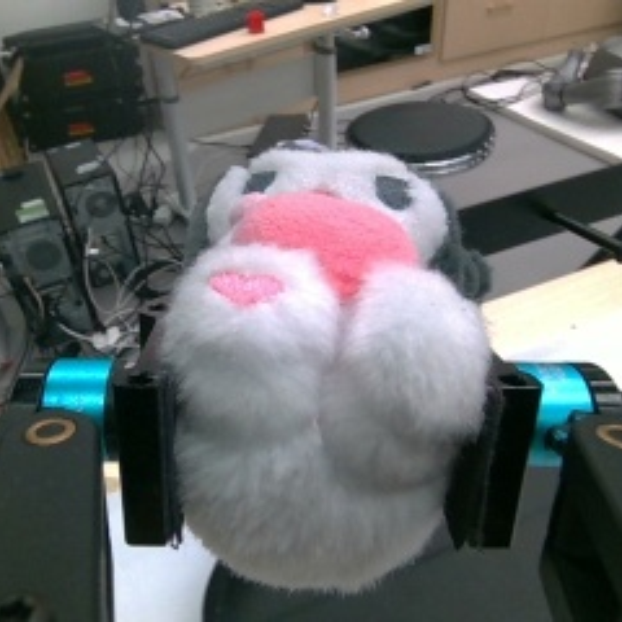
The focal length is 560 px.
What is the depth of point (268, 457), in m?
0.07
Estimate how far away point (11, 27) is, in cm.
252.2
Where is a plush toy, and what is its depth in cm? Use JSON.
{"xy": [327, 361], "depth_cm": 7.3}
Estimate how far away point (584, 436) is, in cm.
6.8
